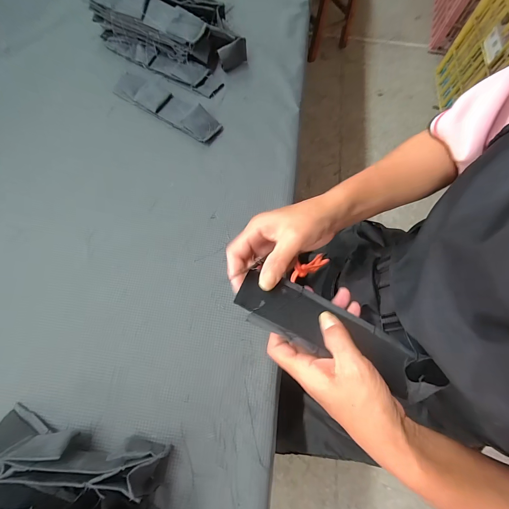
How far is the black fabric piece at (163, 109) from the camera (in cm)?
44.2
